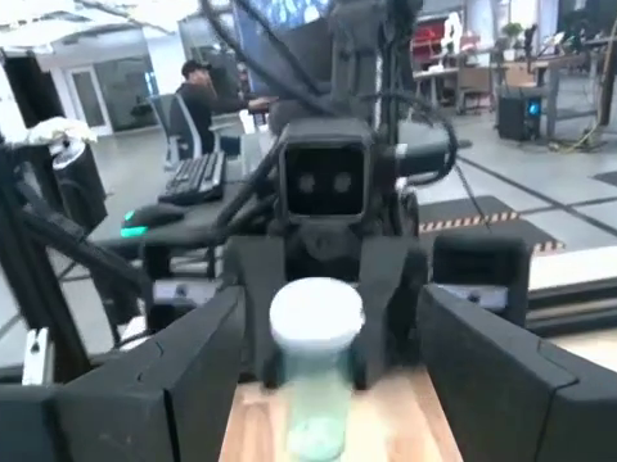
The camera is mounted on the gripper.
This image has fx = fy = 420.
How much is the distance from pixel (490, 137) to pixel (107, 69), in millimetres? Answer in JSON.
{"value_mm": 4274}
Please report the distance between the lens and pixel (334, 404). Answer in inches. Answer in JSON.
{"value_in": 5.1}
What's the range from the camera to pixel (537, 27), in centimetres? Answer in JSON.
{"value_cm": 446.4}
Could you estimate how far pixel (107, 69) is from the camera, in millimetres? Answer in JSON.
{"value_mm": 4279}
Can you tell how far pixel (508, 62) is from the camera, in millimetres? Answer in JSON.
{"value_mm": 4668}
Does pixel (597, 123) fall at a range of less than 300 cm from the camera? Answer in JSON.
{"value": false}
